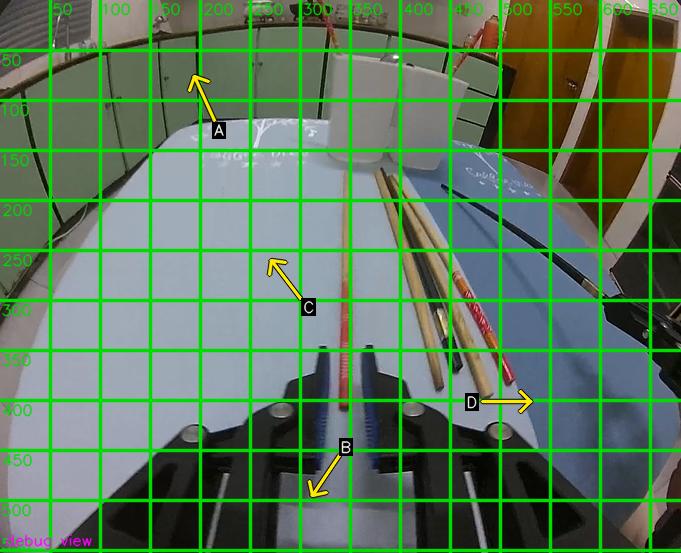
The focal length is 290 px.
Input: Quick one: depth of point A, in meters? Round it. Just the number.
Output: 1.49
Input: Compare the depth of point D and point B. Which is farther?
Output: point D
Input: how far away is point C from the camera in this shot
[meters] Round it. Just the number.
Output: 0.19
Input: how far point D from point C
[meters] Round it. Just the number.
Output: 0.19
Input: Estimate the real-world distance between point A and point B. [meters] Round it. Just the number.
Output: 2.31
